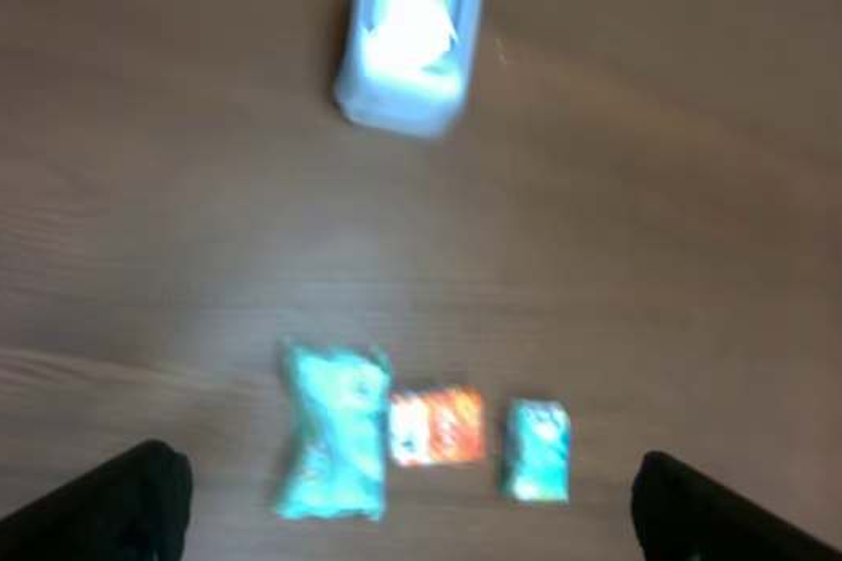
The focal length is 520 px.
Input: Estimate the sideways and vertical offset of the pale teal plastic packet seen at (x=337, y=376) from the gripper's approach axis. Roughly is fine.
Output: left by 5cm, down by 16cm
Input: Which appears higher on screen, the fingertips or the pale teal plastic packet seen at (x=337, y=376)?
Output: the pale teal plastic packet seen at (x=337, y=376)
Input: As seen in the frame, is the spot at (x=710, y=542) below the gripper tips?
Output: yes
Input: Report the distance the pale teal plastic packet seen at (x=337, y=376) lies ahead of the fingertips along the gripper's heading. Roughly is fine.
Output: roughly 25cm
